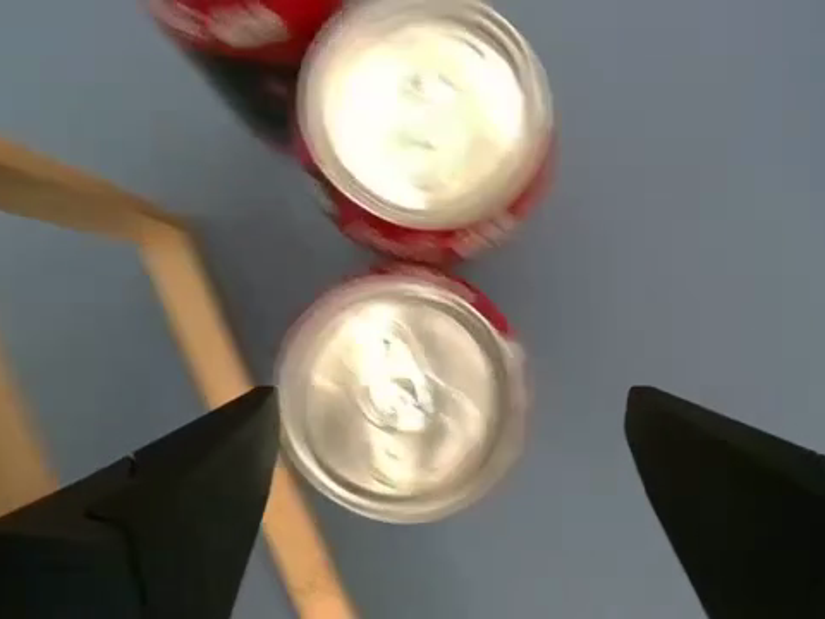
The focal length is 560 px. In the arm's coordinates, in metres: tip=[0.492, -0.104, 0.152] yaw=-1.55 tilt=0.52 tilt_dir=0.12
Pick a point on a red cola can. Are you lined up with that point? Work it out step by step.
Red cola can: pixel (246, 36)
Spot straight below the gripper: (451, 412)
Gap right in the image ≈ -0.051 m
Gap up in the image ≈ 0.097 m
Image right, in the arm's axes = (cos(yaw), sin(yaw)) = (cos(-1.55), sin(-1.55)) = (0.021, -1.000)
Image up, in the arm's axes = (-sin(yaw), cos(yaw)) = (1.000, 0.021)
Move = gap right × image right + gap up × image up = -0.051 × (0.021, -1.000) + 0.097 × (1.000, 0.021) = (0.096, 0.053) m
New position = tip + move = (0.492, -0.104) + (0.096, 0.053) = (0.588, -0.051) m
Distance to move = √(0.096² + 0.053²) = 0.110 m
Lined up (within 0.02 m)? 0.110 ≥ 0.02, so no
